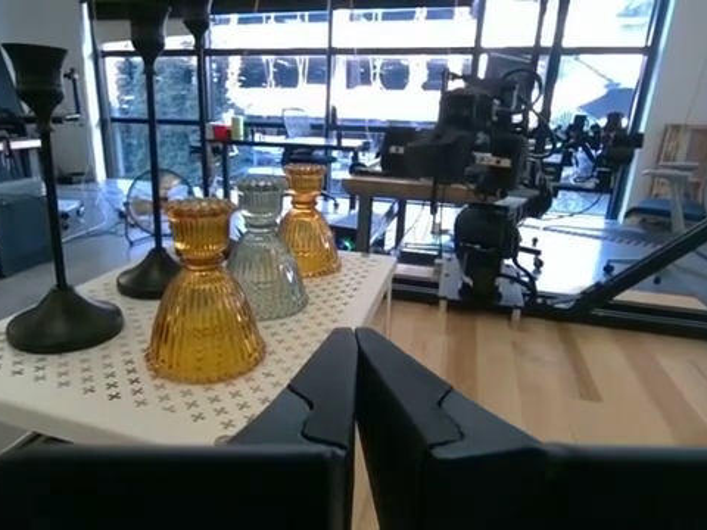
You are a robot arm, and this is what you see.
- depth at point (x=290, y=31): 4.313 m
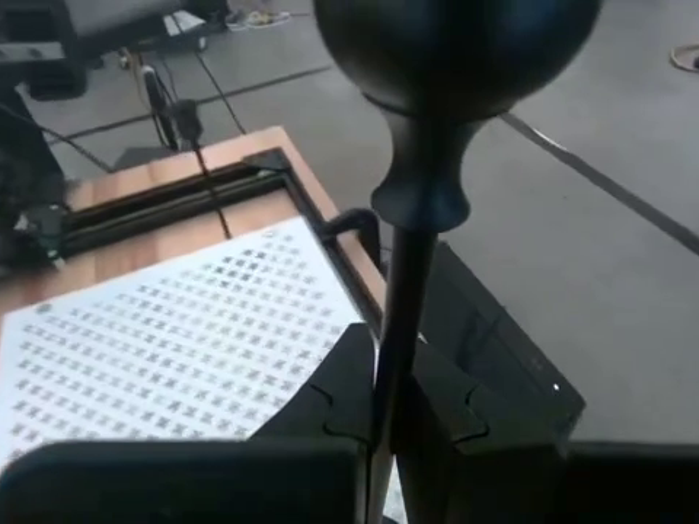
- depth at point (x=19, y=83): 0.298 m
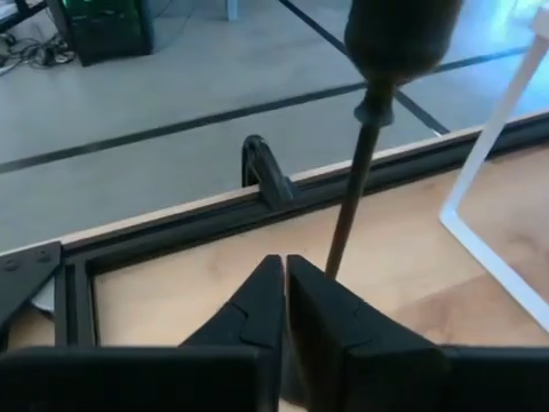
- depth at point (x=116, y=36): 2.223 m
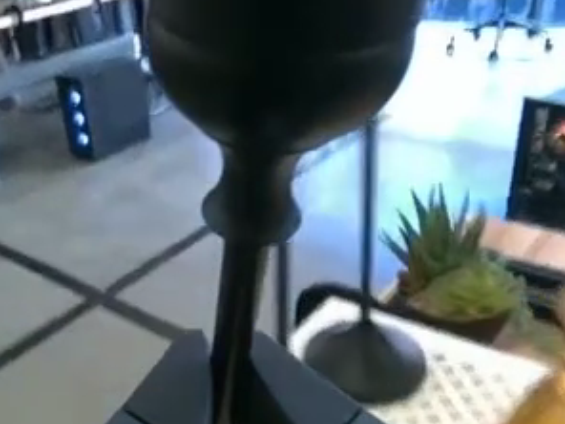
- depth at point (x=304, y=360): 0.372 m
